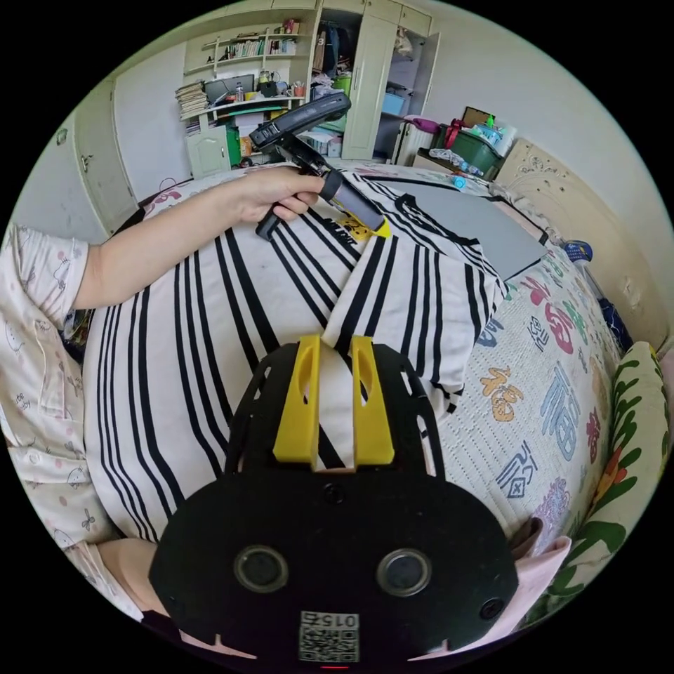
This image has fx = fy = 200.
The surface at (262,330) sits 19.1 centimetres from the camera.
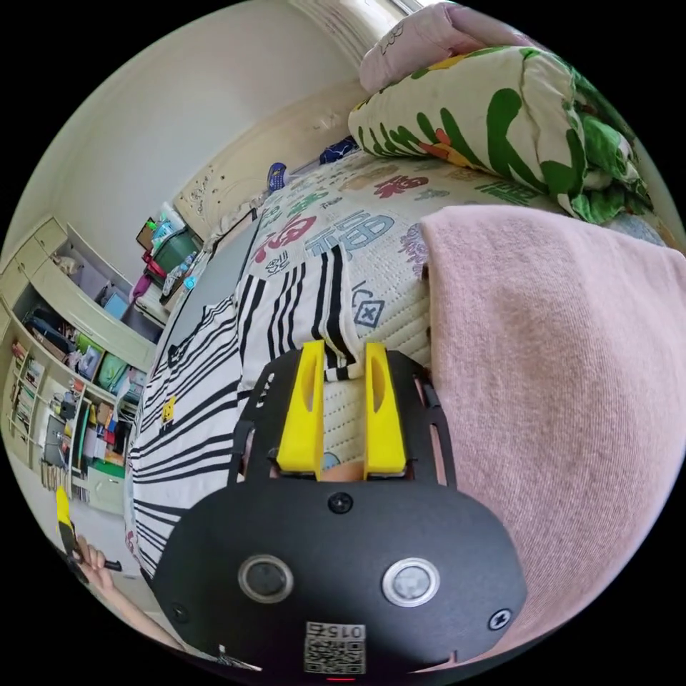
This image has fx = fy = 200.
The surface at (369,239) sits 26.8 centimetres from the camera.
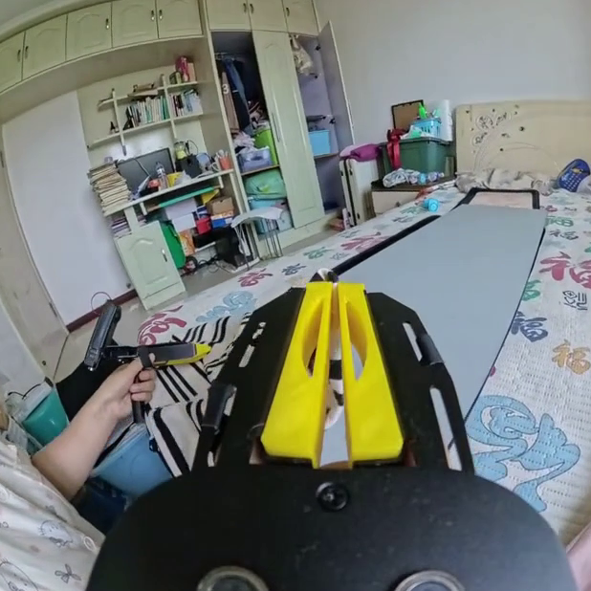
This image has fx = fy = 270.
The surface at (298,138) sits 250.2 centimetres from the camera.
